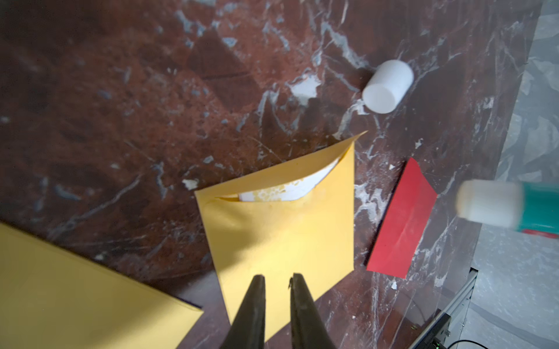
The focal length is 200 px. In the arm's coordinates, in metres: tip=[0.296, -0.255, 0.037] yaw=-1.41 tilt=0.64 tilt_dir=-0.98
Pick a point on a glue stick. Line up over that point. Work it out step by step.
Glue stick: pixel (508, 208)
Where the gripper would land: (256, 259)
Error right in the picture ~ 0.091 m
Error up in the picture ~ 0.035 m
Picture right, in the arm's axes = (cos(yaw), sin(yaw)) = (cos(-1.41), sin(-1.41)) = (0.160, -0.987)
Picture up, in the arm's axes = (-sin(yaw), cos(yaw)) = (0.987, 0.160)
Move = error right * picture right + error up * picture up = 0.091 * (0.160, -0.987) + 0.035 * (0.987, 0.160) = (0.049, -0.084) m
New position = tip + move = (0.296, -0.255) + (0.049, -0.084) = (0.345, -0.339) m
Distance to move = sqrt(0.049**2 + (-0.084)**2) = 0.097 m
Lined up before moving (within 0.02 m)? 0.097 >= 0.02, so no
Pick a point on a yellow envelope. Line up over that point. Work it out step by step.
Yellow envelope: pixel (281, 230)
Where the gripper would land: (256, 259)
Error right in the picture ~ 0.017 m
Error up in the picture ~ 0.012 m
Picture right, in the arm's axes = (cos(yaw), sin(yaw)) = (cos(-1.41), sin(-1.41)) = (0.160, -0.987)
Picture up, in the arm's axes = (-sin(yaw), cos(yaw)) = (0.987, 0.160)
Move = error right * picture right + error up * picture up = 0.017 * (0.160, -0.987) + 0.012 * (0.987, 0.160) = (0.015, -0.015) m
New position = tip + move = (0.296, -0.255) + (0.015, -0.015) = (0.311, -0.270) m
Distance to move = sqrt(0.015**2 + (-0.015)**2) = 0.021 m
Lined up before moving (within 0.02 m)? 0.021 >= 0.02, so no
